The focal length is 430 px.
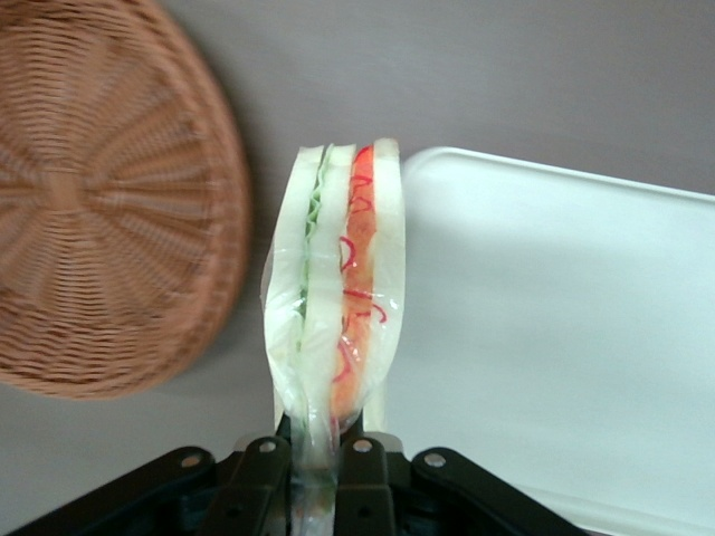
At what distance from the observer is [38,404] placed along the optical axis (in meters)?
0.385

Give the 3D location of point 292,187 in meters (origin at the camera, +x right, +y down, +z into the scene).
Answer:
(-0.026, -0.033, 0.166)

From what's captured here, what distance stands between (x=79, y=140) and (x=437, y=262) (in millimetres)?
265

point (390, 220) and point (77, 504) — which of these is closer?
point (77, 504)

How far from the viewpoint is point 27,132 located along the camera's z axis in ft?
0.996

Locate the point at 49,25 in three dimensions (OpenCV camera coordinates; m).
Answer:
(-0.203, -0.162, 0.282)

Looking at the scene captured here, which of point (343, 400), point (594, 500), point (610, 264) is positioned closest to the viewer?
point (343, 400)

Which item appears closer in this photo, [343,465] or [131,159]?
[343,465]

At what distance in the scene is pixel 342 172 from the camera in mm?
169

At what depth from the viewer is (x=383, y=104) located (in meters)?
0.282

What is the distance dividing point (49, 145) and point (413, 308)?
0.284 meters

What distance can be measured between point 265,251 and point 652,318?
278mm

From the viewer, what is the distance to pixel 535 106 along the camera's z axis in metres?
0.272

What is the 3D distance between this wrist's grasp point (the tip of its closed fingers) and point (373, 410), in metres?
0.030

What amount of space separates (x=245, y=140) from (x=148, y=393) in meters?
0.231

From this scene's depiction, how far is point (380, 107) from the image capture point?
11.15 inches

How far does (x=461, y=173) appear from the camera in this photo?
0.942ft

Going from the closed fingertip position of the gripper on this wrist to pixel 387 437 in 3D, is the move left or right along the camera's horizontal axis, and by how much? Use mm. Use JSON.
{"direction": "right", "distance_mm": 20}

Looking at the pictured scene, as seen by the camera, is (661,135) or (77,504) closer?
(77,504)

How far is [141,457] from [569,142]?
43.0cm

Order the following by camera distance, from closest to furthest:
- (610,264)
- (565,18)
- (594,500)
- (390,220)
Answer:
(390,220)
(565,18)
(610,264)
(594,500)

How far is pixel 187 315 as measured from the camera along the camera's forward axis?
1.004 feet

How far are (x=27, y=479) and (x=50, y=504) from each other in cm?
3.3

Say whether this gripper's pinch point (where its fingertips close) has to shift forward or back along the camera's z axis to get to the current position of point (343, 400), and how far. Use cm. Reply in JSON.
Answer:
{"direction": "back", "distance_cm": 3.4}

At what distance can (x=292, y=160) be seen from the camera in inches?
11.75

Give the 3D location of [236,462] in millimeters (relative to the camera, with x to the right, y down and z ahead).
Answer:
(-33, 51, 116)

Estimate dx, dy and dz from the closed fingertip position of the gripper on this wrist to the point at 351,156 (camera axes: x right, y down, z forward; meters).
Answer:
(0.008, -0.100, 0.013)
